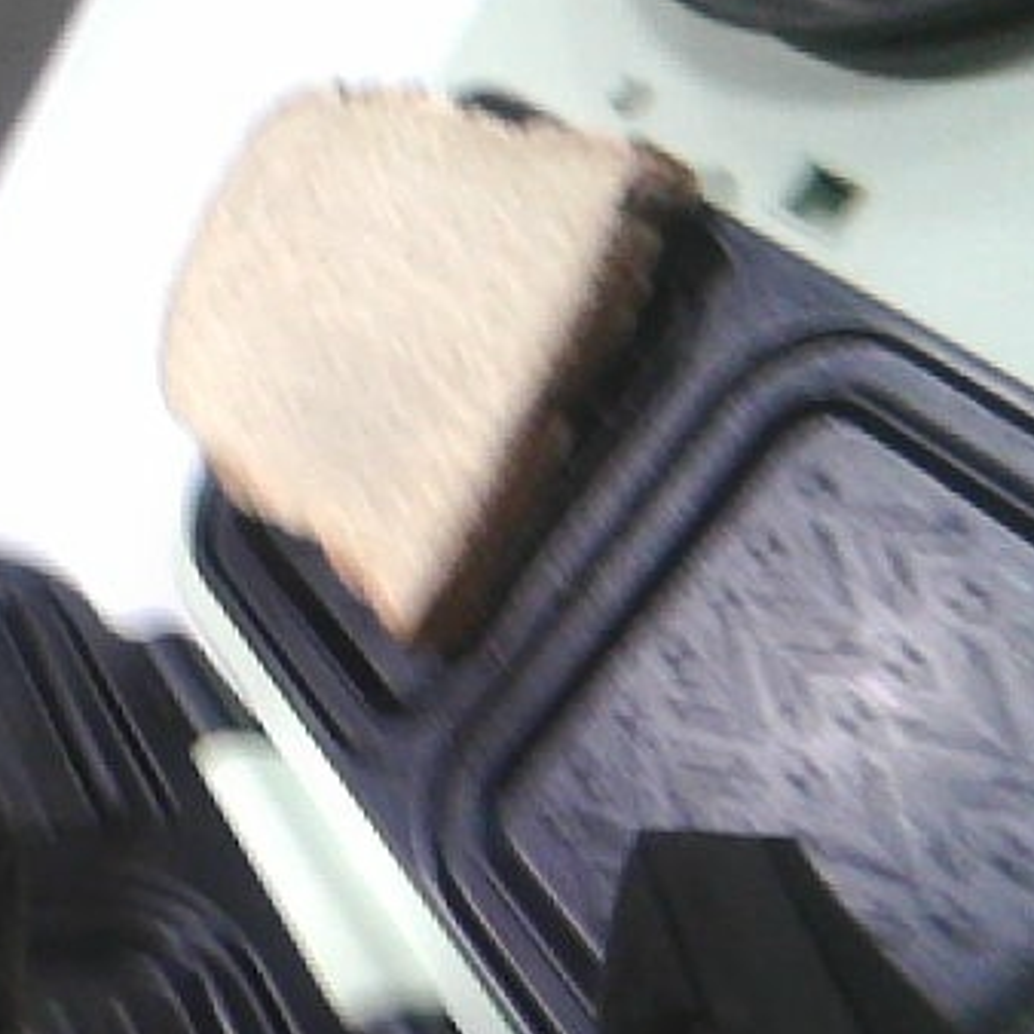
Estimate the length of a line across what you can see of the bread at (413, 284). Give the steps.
Real size ≈ 9.7 cm
Edges: (286, 526), (500, 120)
Size in pixels = √((500 − 286)² + (526 − 120)²) = 459 px
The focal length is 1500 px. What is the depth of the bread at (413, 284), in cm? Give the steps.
Depth = focal length × real size / size in pixels = 1500 × 9.7 / 459 = 31.7 cm
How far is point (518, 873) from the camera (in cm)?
28.3
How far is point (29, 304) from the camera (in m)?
0.63
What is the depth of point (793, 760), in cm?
24.9
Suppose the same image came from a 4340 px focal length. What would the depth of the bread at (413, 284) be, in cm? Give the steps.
Depth = focal length × real size / size in pixels = 4340 × 9.7 / 459 = 91.7 cm
